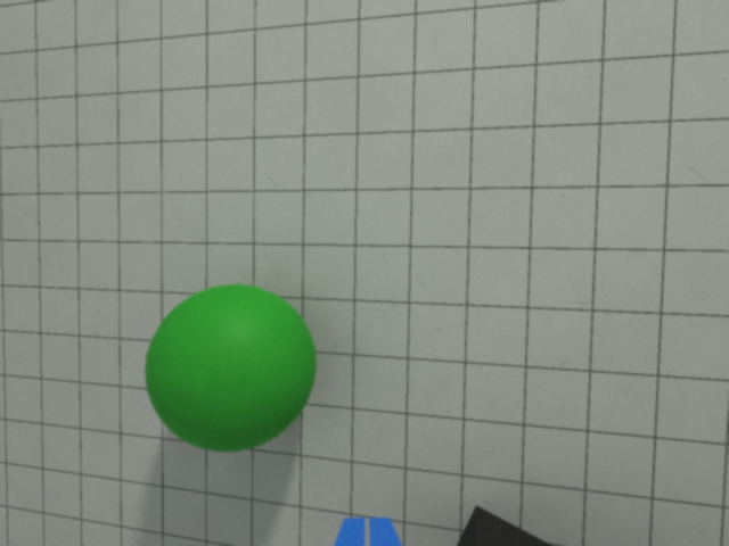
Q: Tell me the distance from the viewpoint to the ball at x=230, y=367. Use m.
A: It's roughly 0.163m from the lens.
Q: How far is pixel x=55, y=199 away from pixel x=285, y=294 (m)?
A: approx 0.138m
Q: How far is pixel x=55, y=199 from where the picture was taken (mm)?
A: Maybe 252mm.
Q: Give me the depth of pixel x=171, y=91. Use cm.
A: The camera is 23.4cm from pixel x=171, y=91.
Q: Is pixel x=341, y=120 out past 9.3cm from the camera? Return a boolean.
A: true
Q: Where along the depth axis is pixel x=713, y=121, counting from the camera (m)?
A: Maybe 0.182m.
